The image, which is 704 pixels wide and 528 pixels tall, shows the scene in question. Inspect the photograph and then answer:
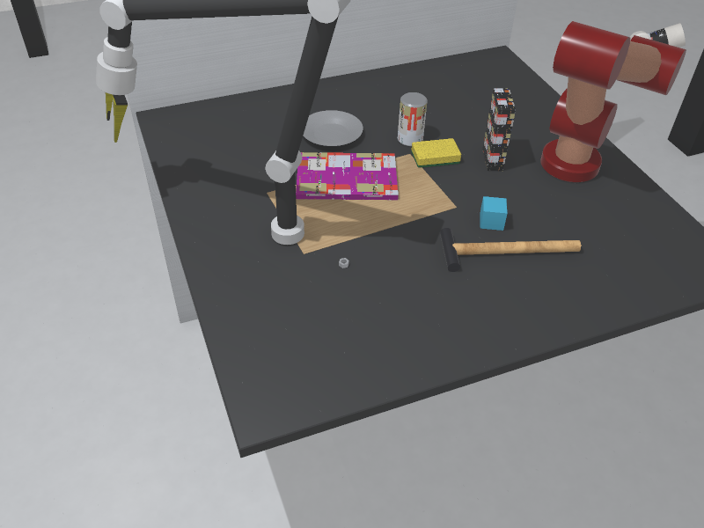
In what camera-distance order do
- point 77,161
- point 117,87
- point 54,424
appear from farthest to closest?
point 77,161 > point 54,424 > point 117,87

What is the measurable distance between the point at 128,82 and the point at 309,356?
66.1 centimetres

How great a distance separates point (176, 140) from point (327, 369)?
32.31 inches

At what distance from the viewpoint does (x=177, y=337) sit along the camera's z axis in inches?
96.98

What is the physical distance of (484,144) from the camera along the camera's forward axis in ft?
5.866

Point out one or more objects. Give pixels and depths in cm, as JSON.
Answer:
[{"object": "book", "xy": [347, 176], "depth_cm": 169.6}, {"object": "cube", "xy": [493, 213], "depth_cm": 156.2}]

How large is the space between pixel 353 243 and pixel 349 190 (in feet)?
0.538

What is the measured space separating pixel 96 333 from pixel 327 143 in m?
1.194

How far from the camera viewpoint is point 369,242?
5.108 ft

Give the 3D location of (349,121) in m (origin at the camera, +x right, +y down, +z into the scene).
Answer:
(-0.006, -0.376, 1.867)

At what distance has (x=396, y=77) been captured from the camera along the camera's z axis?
2.053m

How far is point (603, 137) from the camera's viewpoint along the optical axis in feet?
5.464

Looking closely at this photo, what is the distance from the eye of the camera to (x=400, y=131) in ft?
5.893

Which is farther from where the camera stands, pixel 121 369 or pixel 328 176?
pixel 121 369

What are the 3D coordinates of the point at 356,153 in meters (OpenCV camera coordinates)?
(0.012, -0.274, 1.762)

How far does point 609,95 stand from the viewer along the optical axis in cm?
364.6

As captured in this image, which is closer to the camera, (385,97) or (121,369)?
(385,97)

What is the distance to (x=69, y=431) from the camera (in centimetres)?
219.2
